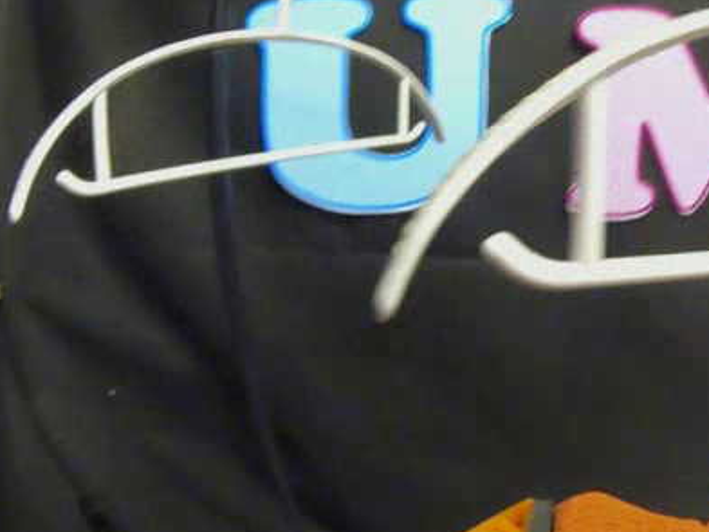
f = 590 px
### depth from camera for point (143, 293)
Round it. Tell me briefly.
Seen from the camera, point (143, 293) lies at a depth of 83 cm.

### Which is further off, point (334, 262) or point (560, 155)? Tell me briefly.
Seen from the camera, of point (334, 262) and point (560, 155) the further one is point (334, 262).

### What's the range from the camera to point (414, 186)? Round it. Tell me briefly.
In this image, the depth of point (414, 186) is roughly 70 cm.

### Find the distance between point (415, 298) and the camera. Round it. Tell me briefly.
Measured from the camera, point (415, 298) is 75 cm away.

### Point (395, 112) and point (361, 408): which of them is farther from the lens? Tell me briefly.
Of the pair point (395, 112) and point (361, 408), the one farther out is point (361, 408).

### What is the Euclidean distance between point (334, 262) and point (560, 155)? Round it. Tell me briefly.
Point (334, 262) and point (560, 155) are 32 cm apart.

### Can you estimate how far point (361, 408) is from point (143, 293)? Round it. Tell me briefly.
The distance of point (143, 293) from point (361, 408) is about 37 cm.

